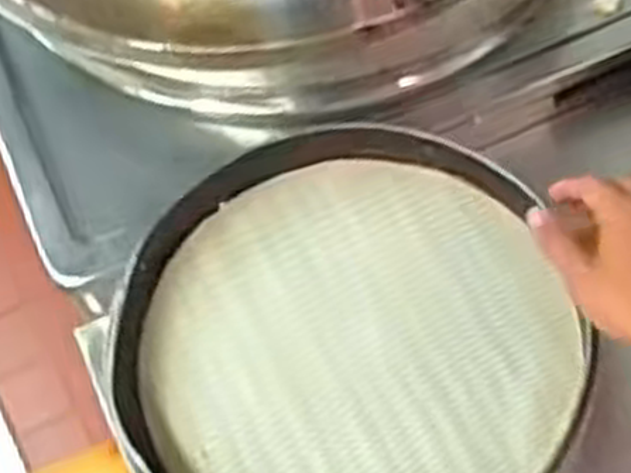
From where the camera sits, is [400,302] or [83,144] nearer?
[400,302]

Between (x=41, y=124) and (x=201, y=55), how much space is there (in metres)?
0.157

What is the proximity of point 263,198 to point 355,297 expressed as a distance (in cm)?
9.2

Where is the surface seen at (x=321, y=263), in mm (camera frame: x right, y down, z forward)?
(4, 17, 726)

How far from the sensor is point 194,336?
2.316ft

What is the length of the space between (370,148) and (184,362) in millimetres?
186

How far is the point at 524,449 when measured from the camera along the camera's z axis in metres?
0.654

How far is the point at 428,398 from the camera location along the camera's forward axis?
676 mm

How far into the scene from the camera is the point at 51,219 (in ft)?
2.661

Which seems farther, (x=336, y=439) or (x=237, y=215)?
(x=237, y=215)

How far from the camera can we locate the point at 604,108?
3.040ft

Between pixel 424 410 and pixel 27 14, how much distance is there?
0.403 metres

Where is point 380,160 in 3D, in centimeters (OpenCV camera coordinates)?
(4.3, -5.1, 74.8)

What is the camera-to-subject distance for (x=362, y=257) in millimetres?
725

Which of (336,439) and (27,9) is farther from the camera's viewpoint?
(27,9)

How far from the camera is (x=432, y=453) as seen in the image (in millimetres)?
662

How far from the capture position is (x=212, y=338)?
70.6cm

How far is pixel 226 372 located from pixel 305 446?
6.8cm

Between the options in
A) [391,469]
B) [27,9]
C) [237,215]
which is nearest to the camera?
[391,469]

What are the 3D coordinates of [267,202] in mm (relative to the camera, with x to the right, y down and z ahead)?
(-31, -22, 746)

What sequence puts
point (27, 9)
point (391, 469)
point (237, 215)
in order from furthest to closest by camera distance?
1. point (27, 9)
2. point (237, 215)
3. point (391, 469)

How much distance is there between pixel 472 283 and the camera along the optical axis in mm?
702

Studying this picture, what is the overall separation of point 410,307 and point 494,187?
0.095 m
